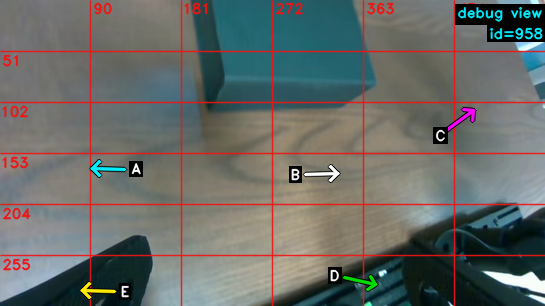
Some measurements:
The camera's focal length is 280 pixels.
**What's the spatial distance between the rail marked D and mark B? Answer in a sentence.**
The distance is about 15.1 centimetres.

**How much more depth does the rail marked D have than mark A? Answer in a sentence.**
The rail marked D is farther by 8.1 centimetres.

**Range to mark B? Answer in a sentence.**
I'd estimate 39.3 centimetres.

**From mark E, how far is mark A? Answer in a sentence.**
My estimate is 24.4 centimetres.

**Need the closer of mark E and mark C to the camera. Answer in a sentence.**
Mark E is in front.

